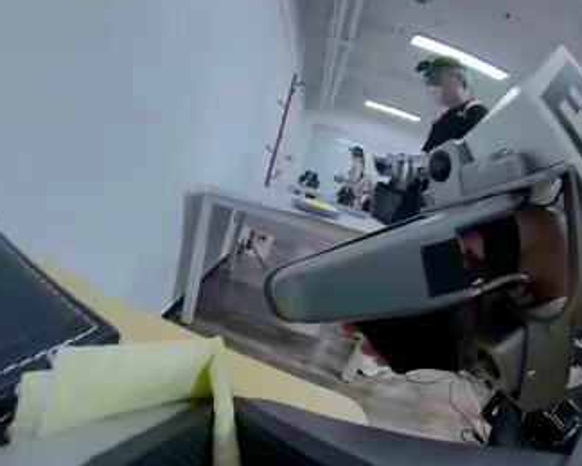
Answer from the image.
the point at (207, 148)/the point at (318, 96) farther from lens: point at (318, 96)
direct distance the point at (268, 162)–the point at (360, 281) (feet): 9
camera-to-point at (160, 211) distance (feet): 3
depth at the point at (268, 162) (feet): 9
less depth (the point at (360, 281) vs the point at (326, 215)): point at (360, 281)
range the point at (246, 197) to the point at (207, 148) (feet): 1
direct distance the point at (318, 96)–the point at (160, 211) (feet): 13
